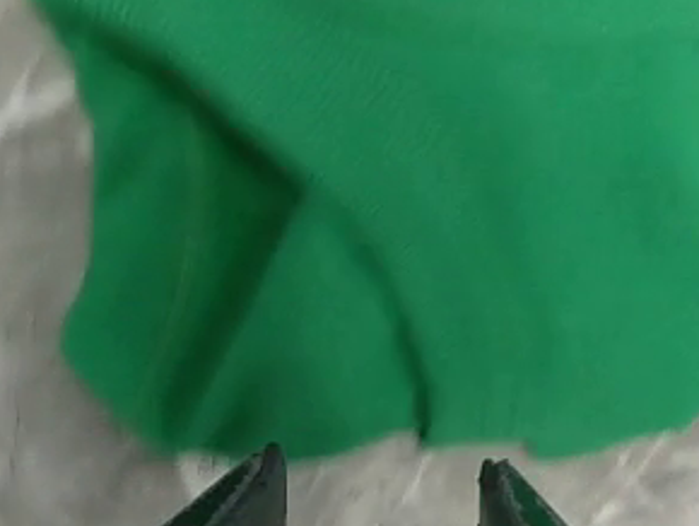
Depth estimate for the spot at (273, 196), please. (Unit: cm) No need to be exact.
20 centimeters
Depth of the spot at (623, 266) from the viewer? (Unit: cm) No need to be exact.
20 centimeters
Between the spot at (623, 266) and the spot at (273, 196), what's the distance? (Unit: cm) No need to be exact.
7 centimeters
The spot at (365, 76): less than 10 centimeters from camera? (yes/no)
no
Checking: how far is the spot at (365, 76) from the spot at (295, 220)? (Unit: cm) No need to be exact.
3 centimeters
What depth would a depth sensor at the camera report for the spot at (295, 220)? (Unit: cm) No need to be exact.
18 centimeters
Tell me how far it is between the spot at (625, 297) and the spot at (463, 252). (Unit: cm) No need to be exact.
4 centimeters
